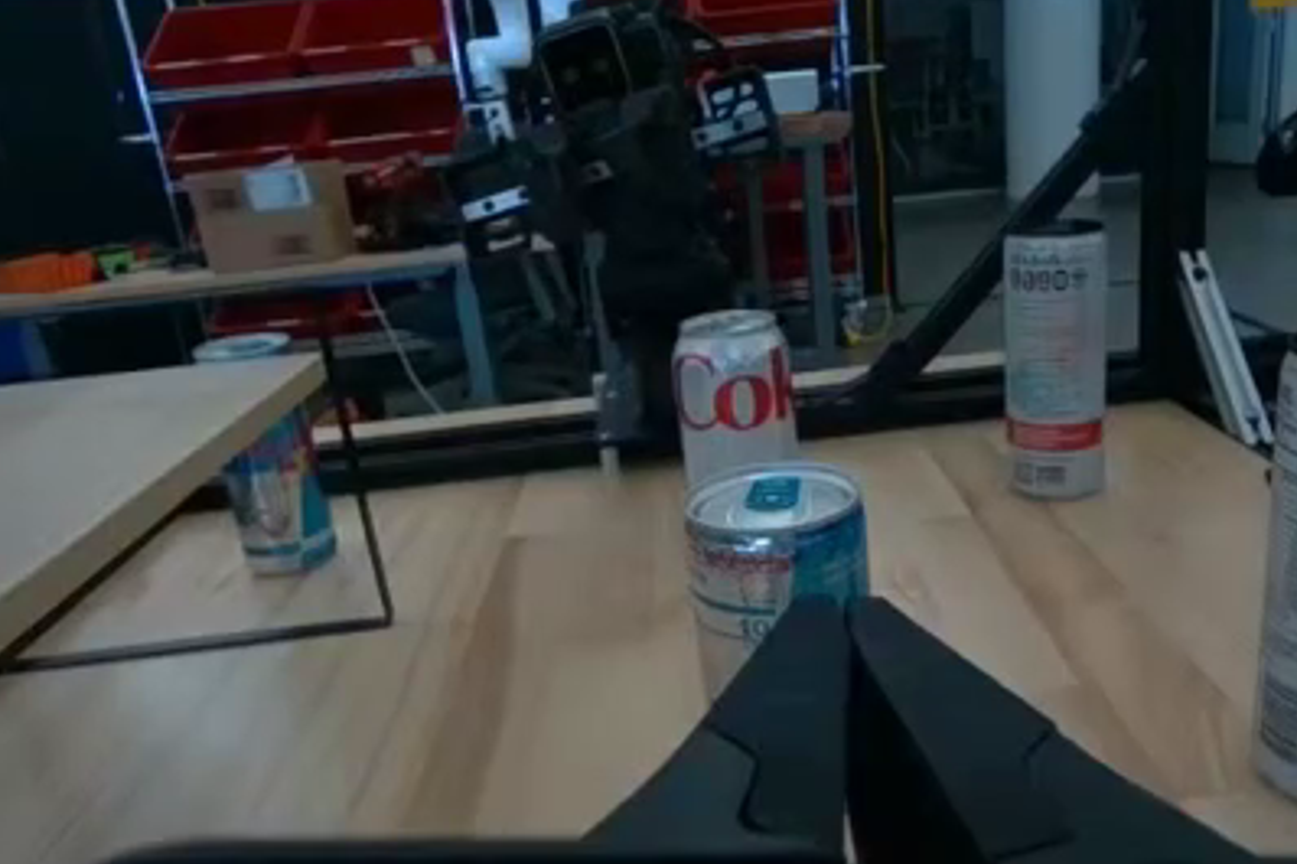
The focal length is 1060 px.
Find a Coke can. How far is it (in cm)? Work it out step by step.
Location: (731, 366)
Endpoints: (675, 404), (791, 387)
Size in pixels = √((791 - 675)² + (404 - 387)²) = 117 px
Real size ≈ 6.5 cm
Distance = focal length · real size / size in pixels = 1060 · 6.5 / 117 = 58.9 cm
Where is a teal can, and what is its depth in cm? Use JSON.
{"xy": [275, 477], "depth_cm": 62.0}
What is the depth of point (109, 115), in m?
3.829
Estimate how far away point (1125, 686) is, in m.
0.436
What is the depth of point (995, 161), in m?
4.675
